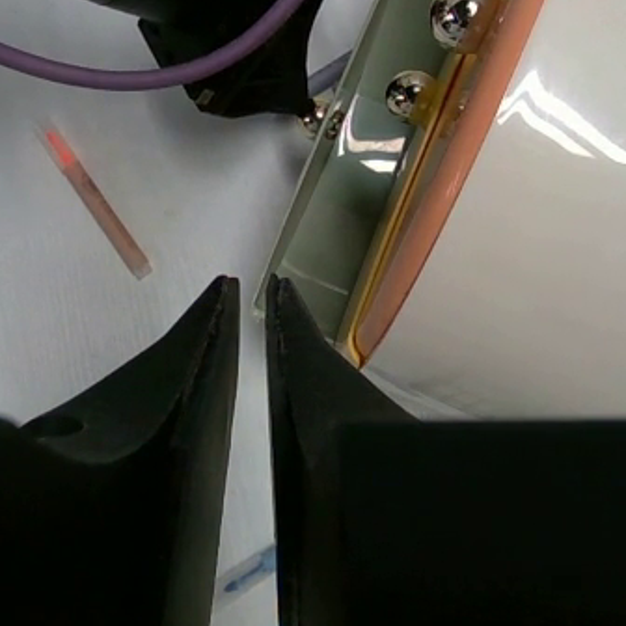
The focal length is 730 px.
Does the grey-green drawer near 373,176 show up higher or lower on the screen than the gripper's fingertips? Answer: higher
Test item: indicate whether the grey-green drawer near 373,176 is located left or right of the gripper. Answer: right
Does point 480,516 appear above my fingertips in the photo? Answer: no
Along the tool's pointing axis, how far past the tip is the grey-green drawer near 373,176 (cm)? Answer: 14.6 cm
